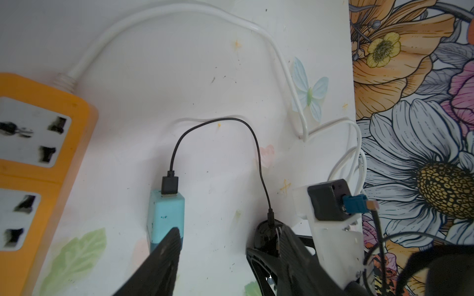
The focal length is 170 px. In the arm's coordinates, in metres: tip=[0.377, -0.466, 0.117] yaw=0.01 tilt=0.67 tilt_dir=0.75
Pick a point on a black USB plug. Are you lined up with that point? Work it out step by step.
Black USB plug: pixel (170, 184)
Going straight down, the gripper lands at: (184, 188)
Offset right in the image ≈ -0.019 m
Offset up in the image ≈ 0.013 m
Image right, in the arm's axes = (cos(yaw), sin(yaw)) = (cos(0.01), sin(0.01)) = (1.000, 0.010)
Image up, in the arm's axes = (-sin(yaw), cos(yaw)) = (-0.010, 1.000)
Move = offset right · image right + offset up · image up = -0.019 · (1.000, 0.010) + 0.013 · (-0.010, 1.000) = (-0.019, 0.013) m
Target = tip + move = (0.377, -0.466) + (-0.019, 0.013) = (0.358, -0.453) m
Length of the move = √((-0.019)² + 0.013²) = 0.023 m
Lined up (within 0.02 m)? 0.023 ≥ 0.02, so no
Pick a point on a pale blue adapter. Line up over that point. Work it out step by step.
Pale blue adapter: pixel (167, 212)
Going straight down, the gripper lands at: (184, 188)
Offset right in the image ≈ -0.024 m
Offset up in the image ≈ -0.007 m
Image right, in the arm's axes = (cos(yaw), sin(yaw)) = (cos(0.01), sin(0.01)) = (1.000, 0.010)
Image up, in the arm's axes = (-sin(yaw), cos(yaw)) = (-0.010, 1.000)
Move = offset right · image right + offset up · image up = -0.024 · (1.000, 0.010) + (-0.007) · (-0.010, 1.000) = (-0.024, -0.007) m
Target = tip + move = (0.377, -0.466) + (-0.024, -0.007) = (0.353, -0.473) m
Length of the move = √((-0.024)² + (-0.007)²) = 0.025 m
Lined up before the move (within 0.02 m)? 0.025 ≥ 0.02, so no
